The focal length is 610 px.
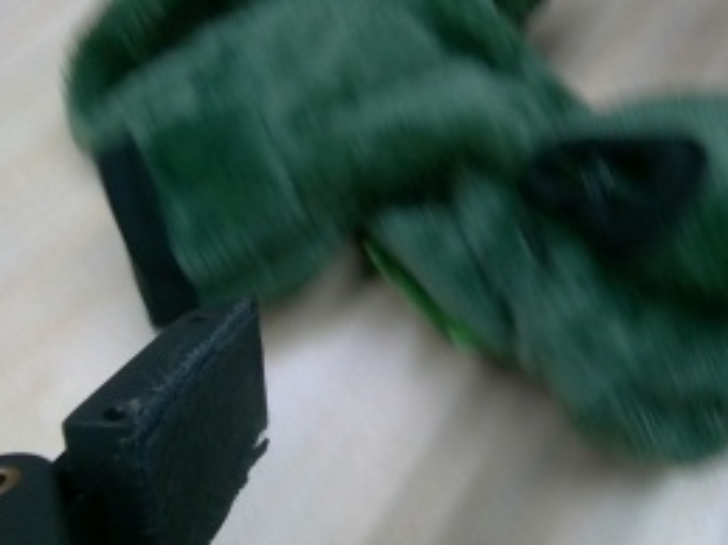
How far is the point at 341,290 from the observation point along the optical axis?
0.176m

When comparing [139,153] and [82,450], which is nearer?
[82,450]

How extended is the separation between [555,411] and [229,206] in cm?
9.7

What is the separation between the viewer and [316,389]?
0.531 feet

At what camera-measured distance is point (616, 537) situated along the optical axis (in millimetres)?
137

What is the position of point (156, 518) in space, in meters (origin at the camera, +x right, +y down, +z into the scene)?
(-0.019, 0.023, 0.060)

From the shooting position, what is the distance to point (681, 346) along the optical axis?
0.423 feet

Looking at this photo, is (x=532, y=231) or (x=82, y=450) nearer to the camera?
(x=82, y=450)

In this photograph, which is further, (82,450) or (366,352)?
(366,352)

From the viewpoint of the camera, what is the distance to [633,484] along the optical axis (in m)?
0.142

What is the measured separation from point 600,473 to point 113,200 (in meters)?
0.137

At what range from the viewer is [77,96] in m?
0.195

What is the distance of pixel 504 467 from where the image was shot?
14.7 cm

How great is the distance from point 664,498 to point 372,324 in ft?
0.288

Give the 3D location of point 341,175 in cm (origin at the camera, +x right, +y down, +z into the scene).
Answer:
(-0.5, -2.4, 15.4)

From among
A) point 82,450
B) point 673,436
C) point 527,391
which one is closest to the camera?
point 82,450

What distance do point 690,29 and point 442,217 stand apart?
0.154 meters

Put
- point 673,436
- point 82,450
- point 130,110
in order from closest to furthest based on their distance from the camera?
point 82,450 → point 673,436 → point 130,110

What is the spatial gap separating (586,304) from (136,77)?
14.8 cm

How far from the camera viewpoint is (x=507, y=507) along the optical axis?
0.468 ft

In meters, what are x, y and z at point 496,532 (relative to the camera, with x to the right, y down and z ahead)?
(0.032, 0.062, 0.140)

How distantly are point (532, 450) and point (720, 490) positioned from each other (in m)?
0.048

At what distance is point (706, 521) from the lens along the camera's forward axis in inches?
5.37
